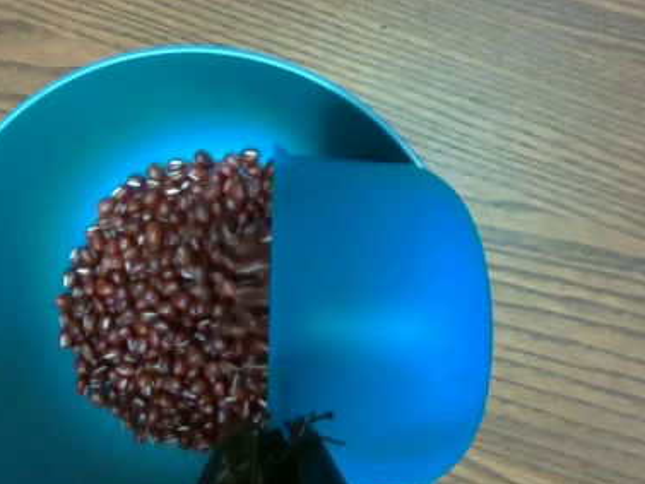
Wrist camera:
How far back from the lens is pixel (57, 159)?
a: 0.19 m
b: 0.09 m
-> a
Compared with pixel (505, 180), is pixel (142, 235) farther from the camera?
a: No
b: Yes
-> a
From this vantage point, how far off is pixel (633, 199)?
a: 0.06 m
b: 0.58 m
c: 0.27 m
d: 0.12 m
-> c
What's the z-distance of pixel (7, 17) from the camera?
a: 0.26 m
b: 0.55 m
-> a
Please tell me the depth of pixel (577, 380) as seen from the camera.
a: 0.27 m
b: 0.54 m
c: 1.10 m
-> a
